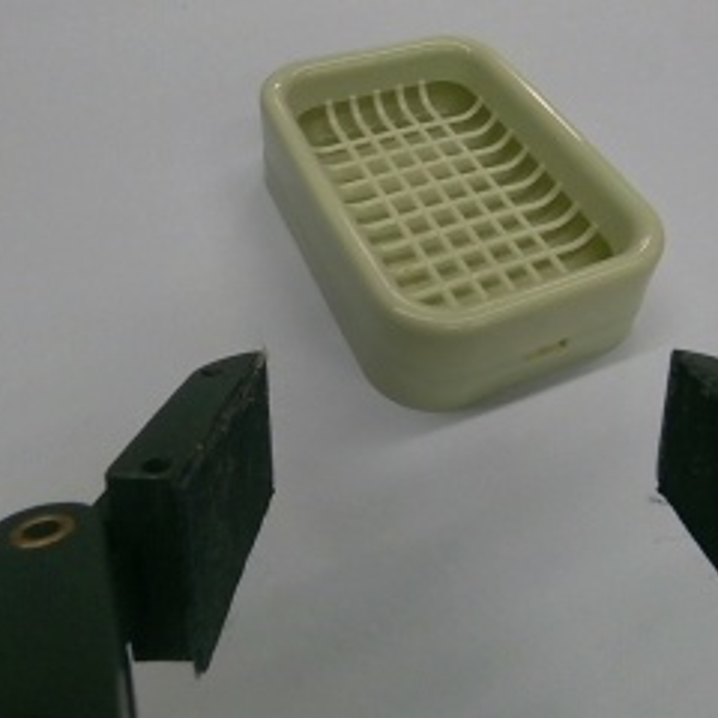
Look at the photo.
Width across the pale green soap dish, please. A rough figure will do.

Best guess: 89 mm.

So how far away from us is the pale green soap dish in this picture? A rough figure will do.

Around 197 mm.

